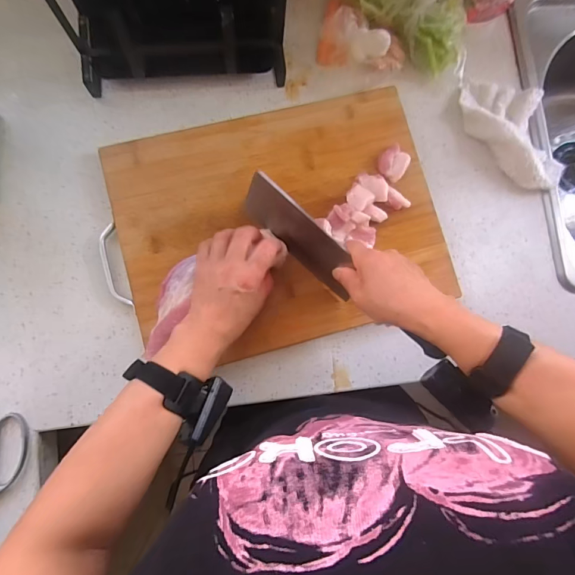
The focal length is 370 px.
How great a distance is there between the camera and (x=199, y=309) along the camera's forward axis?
1.272 feet

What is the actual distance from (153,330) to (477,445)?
13.64 inches

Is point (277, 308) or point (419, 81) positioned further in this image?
point (419, 81)

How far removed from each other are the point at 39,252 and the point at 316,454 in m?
0.42

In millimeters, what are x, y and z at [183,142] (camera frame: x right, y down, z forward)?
(-132, -183, 465)

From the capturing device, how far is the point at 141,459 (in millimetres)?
300

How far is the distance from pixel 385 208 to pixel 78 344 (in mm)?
417

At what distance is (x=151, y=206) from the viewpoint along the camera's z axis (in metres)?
0.45

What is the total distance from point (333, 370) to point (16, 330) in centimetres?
38.5

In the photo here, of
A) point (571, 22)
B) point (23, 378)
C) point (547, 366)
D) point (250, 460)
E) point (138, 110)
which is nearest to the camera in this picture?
point (250, 460)

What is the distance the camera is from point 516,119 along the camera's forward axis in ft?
1.68

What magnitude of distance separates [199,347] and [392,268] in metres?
0.20

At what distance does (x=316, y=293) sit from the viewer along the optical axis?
46.2 centimetres

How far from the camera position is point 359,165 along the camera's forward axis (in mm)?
483

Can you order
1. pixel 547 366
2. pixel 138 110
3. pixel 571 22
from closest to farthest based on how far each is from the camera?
pixel 547 366, pixel 138 110, pixel 571 22

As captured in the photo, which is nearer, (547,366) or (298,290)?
(547,366)

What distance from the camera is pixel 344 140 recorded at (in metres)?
0.48

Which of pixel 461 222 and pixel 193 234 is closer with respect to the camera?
pixel 193 234

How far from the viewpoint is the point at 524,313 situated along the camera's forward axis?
494 mm

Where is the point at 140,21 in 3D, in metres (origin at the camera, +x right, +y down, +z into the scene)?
(-0.178, -0.324, 0.449)

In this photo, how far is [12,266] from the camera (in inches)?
17.56

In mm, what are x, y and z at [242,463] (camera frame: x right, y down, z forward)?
(-25, 98, 206)

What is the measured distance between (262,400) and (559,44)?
68.1 cm
